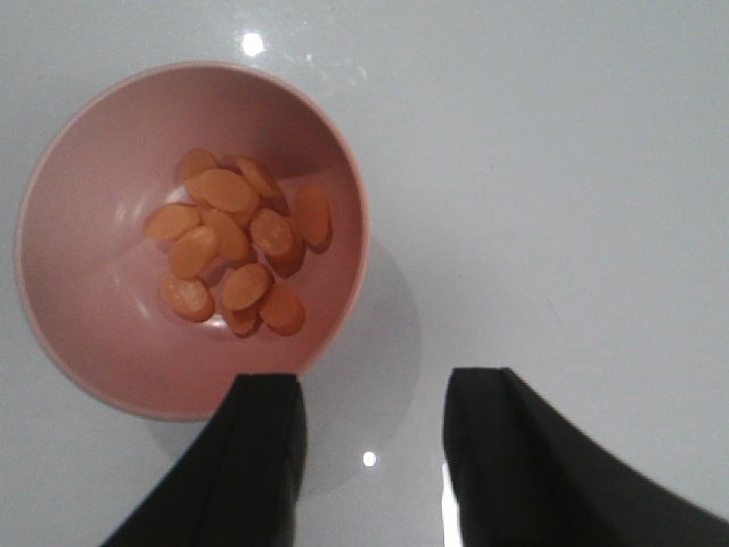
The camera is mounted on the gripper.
Q1. Depth estimate for the surface at <254, 274>, please. Give it in cm. Just the number.
A1. 26

Q2. The surface at <70, 186> and the surface at <426, 21>: which is further from the camera?
A2. surface at <426, 21>

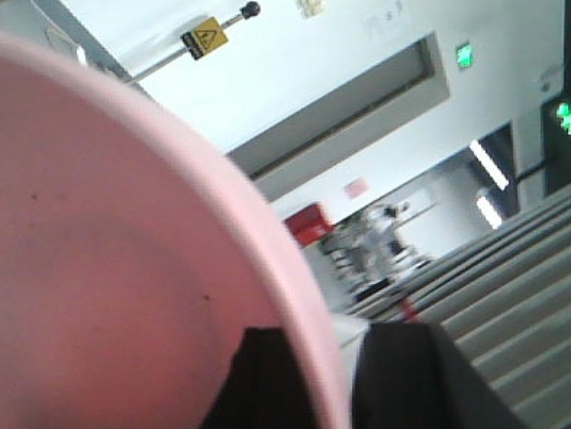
Q3. Depth estimate for the surface at <10, 163>, please. Give it in cm. Just the number.
A3. 14

Q4. The surface at <506, 323> and the surface at <221, 278>: which is further from the camera?
A4. surface at <506, 323>

